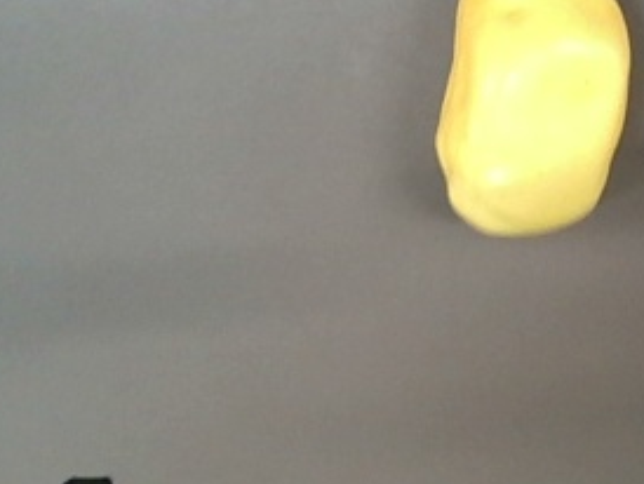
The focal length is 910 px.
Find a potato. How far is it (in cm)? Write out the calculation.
Position in the image: (537, 92)
Endpoints: (446, 80), (625, 110)
Size in the image = √((625 − 446)² + (110 − 80)²) = 181 px
Real size ≈ 5.4 cm
Depth = focal length × real size / size in the image = 910 × 5.4 / 181 = 27.1 cm
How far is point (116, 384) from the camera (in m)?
0.37
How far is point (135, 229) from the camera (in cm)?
34.3
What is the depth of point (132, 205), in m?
0.34
